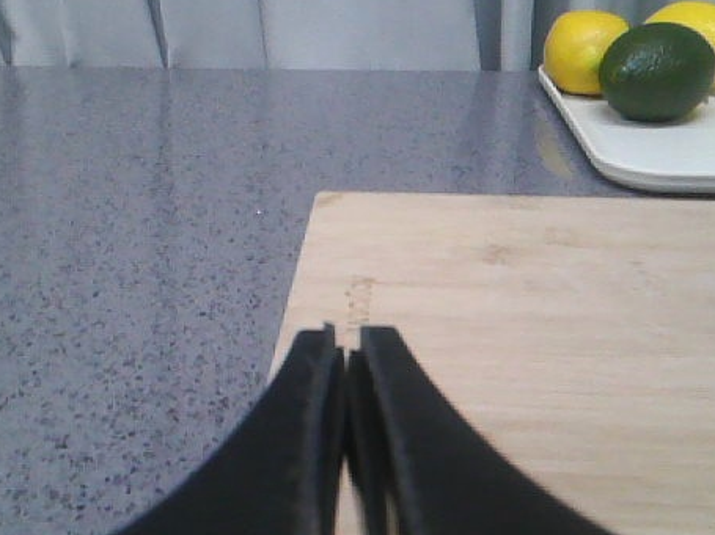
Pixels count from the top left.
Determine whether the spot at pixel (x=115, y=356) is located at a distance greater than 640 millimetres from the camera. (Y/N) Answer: N
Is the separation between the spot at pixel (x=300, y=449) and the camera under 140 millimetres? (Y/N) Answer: Y
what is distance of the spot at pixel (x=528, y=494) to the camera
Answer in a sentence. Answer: The depth is 75 millimetres.
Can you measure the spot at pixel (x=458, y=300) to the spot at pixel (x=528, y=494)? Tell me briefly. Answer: Close to 211 millimetres.
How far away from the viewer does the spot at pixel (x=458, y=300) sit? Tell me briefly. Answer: Estimated at 285 millimetres.
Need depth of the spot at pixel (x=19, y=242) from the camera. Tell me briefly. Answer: Estimated at 360 millimetres.
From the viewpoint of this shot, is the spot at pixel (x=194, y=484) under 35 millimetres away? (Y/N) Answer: N
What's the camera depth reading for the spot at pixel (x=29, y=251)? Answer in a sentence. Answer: I'd estimate 352 millimetres.
